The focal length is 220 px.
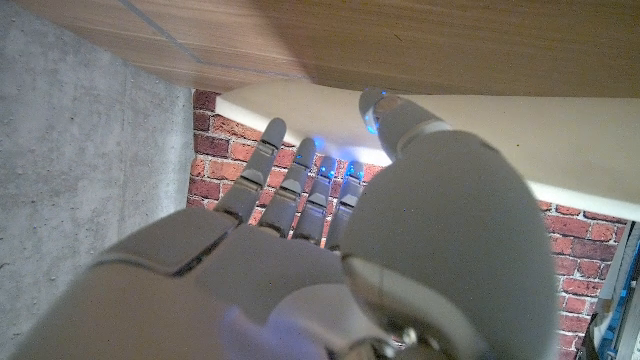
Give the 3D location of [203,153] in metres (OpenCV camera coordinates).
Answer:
(-0.403, -0.106, 0.742)

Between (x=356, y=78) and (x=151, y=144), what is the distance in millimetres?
640

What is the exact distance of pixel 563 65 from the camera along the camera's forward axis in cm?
29.9

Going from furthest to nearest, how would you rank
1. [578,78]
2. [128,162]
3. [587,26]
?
[128,162] > [578,78] > [587,26]

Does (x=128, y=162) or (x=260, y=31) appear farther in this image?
(x=128, y=162)

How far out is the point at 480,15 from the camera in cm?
23.4

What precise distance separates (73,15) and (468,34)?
0.595 metres

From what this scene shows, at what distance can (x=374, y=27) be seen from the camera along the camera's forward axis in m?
0.279

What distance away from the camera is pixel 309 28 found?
0.990 feet

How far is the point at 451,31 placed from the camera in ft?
0.871

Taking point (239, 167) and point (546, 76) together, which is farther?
point (239, 167)

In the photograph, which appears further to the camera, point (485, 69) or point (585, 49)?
point (485, 69)

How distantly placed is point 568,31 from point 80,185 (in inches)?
33.58

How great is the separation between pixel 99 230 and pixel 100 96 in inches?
11.67

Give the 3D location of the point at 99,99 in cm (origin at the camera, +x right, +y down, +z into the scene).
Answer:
(-51.3, -18.6, 50.7)

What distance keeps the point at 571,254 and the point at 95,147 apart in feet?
4.885

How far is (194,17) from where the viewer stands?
1.032ft

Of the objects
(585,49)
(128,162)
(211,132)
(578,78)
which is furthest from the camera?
(211,132)

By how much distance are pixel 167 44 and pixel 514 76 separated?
23.76 inches

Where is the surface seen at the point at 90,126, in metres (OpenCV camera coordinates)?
(-0.521, -0.126, 0.495)

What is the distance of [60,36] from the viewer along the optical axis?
42.0 centimetres

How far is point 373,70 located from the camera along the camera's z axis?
1.314ft

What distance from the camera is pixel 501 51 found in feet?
0.947
